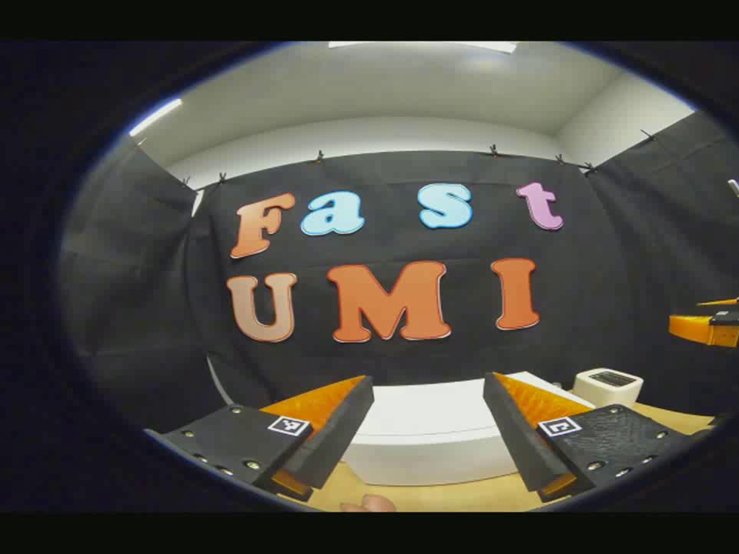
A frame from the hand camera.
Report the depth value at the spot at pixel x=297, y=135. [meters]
Close to 1.59 m.

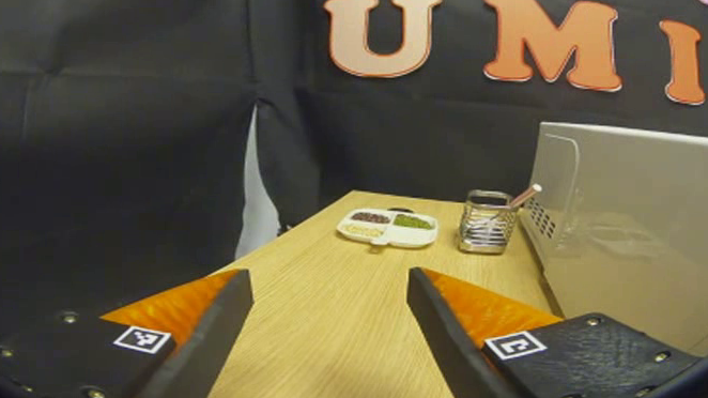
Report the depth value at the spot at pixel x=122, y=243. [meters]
Close to 0.69 m.

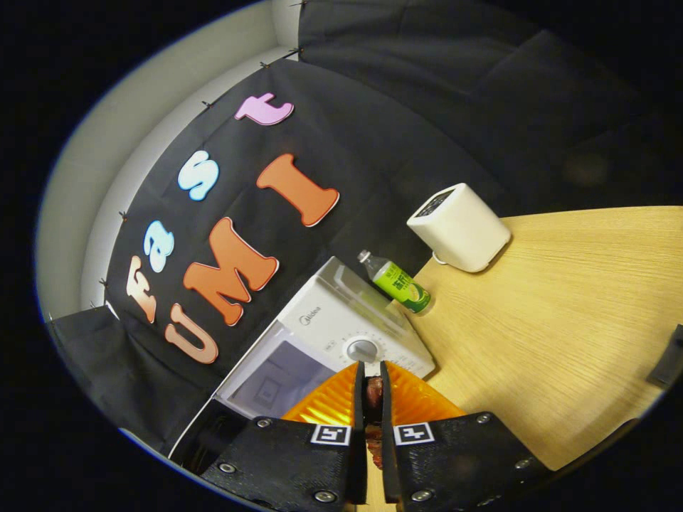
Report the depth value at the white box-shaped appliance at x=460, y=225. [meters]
Close to 0.33 m.

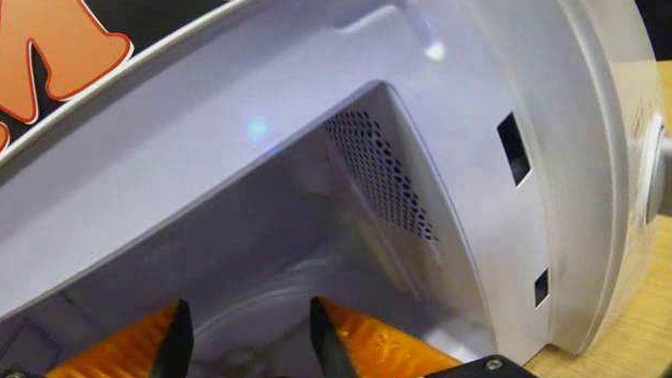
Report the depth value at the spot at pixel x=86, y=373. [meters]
Close to 0.07 m.

